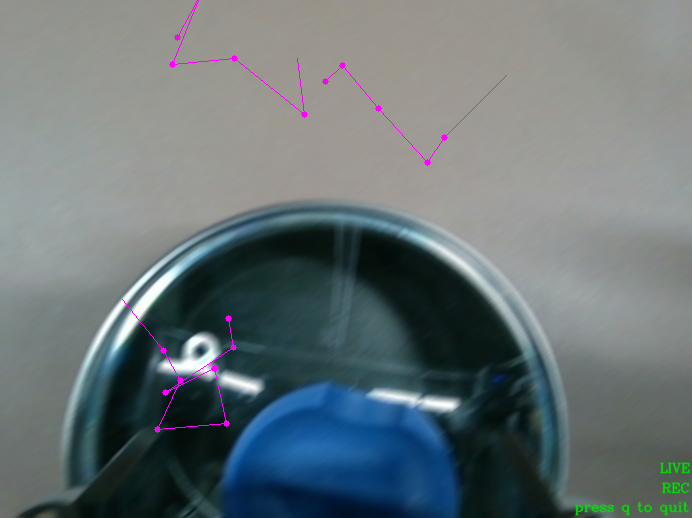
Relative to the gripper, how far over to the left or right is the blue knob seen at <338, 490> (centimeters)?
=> right: 0.3
